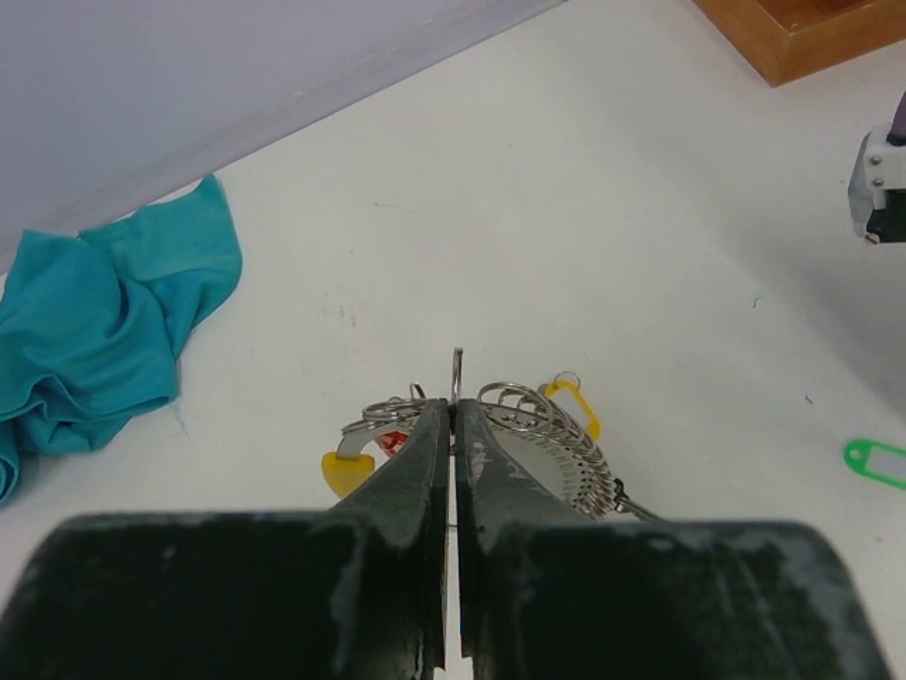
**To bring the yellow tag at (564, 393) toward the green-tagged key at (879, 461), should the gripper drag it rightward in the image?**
yes

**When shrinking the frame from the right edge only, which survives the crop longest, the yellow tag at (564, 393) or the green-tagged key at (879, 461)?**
the yellow tag

